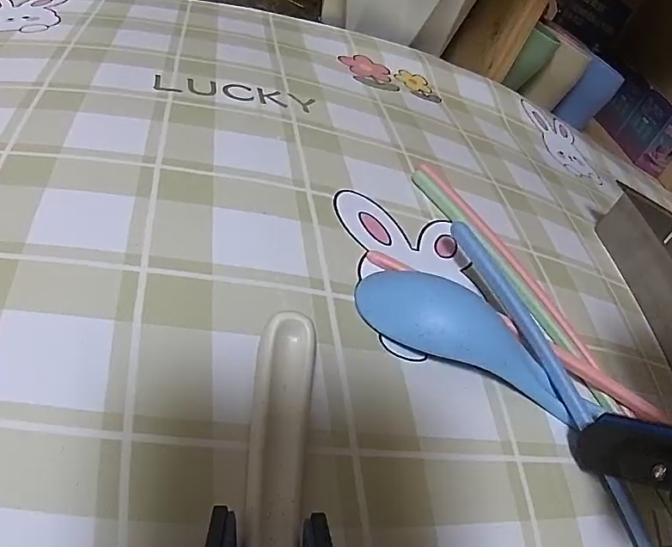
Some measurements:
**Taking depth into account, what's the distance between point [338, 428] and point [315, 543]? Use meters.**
0.053 meters

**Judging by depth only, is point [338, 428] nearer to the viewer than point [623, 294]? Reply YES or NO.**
YES

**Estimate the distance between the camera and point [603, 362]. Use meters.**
0.239 meters

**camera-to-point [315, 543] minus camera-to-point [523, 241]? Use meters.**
-0.184 meters

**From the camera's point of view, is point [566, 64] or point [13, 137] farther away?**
Point [566, 64]

